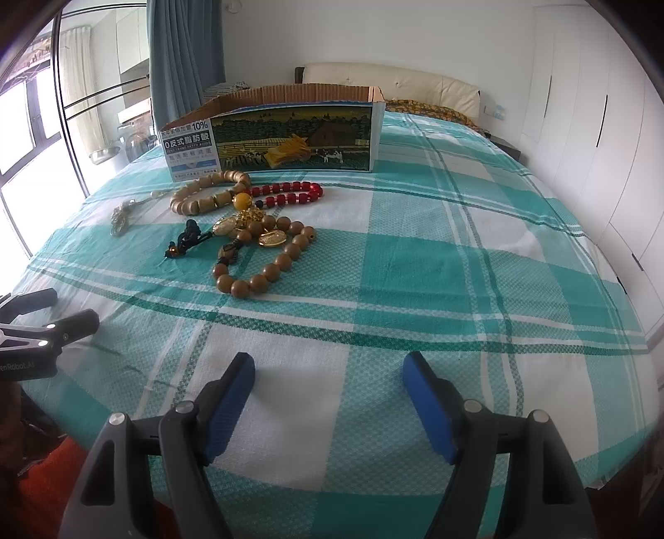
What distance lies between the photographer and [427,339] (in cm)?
12.8

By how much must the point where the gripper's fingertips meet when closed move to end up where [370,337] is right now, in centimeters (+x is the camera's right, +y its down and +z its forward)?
(2.2, -1.0, 0.1)

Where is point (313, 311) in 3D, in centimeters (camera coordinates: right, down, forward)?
(-0.8, 1.4, 14.2)

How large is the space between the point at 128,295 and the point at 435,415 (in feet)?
0.674

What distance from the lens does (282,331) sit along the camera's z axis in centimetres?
13.3

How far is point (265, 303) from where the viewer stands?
0.483 ft

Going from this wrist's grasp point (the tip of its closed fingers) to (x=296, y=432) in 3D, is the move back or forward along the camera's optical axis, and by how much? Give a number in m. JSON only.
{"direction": "back", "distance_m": 0.032}

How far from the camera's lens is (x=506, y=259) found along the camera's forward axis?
0.172m

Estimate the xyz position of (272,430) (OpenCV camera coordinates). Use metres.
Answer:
(-0.024, 0.063, 0.097)

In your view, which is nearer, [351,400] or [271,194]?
[351,400]

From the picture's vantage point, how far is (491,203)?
0.778ft

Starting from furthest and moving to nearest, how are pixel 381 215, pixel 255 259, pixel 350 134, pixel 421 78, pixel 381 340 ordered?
pixel 421 78 → pixel 350 134 → pixel 381 215 → pixel 255 259 → pixel 381 340

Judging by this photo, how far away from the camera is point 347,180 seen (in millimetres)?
257

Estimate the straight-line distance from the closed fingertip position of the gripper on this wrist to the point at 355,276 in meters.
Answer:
0.056

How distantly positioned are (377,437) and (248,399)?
0.061m

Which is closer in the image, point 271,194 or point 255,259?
point 255,259

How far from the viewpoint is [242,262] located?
17.1 cm

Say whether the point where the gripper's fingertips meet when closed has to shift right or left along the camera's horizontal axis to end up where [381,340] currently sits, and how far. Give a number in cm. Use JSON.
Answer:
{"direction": "right", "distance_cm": 2.7}

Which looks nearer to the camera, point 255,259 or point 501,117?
point 255,259

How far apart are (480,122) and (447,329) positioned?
2.842m

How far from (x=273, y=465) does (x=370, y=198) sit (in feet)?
0.735

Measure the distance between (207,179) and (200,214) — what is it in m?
0.071

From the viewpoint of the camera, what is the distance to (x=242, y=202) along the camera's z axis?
0.698 ft

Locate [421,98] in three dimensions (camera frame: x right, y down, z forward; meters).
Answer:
(0.843, -1.675, 1.698)

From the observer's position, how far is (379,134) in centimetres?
25.1

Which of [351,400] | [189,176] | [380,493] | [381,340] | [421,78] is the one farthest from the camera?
[421,78]

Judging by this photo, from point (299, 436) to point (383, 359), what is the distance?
0.055 meters
